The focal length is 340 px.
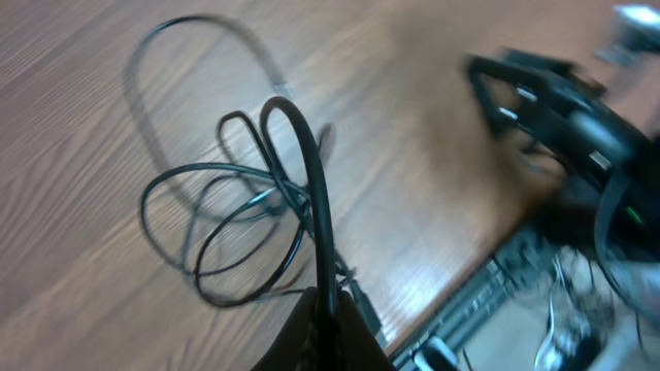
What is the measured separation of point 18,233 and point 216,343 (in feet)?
0.890

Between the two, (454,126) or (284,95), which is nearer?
(284,95)

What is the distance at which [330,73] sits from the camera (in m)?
0.456

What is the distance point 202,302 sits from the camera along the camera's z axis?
425 millimetres

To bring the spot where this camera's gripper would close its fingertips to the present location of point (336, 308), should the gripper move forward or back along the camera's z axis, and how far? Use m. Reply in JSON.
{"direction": "back", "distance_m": 0.017}

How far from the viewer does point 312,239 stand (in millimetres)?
446

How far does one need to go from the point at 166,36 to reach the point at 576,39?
0.598 metres

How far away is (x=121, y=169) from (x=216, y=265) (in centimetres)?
16.8

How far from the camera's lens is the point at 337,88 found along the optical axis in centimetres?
45.7

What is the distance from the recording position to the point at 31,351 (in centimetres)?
39.6

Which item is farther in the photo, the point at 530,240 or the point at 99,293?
the point at 530,240

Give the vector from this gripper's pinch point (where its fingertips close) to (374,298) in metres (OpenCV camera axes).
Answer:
(0.060, 0.119, 0.361)

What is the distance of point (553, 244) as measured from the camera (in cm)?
45.1

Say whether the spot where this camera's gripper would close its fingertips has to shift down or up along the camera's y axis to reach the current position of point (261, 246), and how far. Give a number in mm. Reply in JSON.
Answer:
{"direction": "down", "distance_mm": 45}

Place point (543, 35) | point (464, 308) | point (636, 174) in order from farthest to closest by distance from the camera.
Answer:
point (543, 35) > point (464, 308) > point (636, 174)

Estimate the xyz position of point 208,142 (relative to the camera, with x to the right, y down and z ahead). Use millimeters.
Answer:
(-157, -56, 431)

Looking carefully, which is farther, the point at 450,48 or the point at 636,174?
the point at 450,48

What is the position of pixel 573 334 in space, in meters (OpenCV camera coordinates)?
(0.345, 0.211, 0.471)

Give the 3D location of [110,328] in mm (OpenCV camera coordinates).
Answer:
(-271, 175, 408)

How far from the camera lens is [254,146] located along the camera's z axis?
17.28 inches

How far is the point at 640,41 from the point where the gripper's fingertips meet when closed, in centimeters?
34.2

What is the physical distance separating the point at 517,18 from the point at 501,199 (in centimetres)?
27.4

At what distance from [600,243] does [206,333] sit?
45.6 centimetres

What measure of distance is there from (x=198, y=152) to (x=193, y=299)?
0.188m

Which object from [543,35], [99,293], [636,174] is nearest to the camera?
[636,174]

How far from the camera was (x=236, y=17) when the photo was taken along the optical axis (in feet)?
1.445

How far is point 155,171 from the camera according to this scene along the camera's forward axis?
1.380 ft
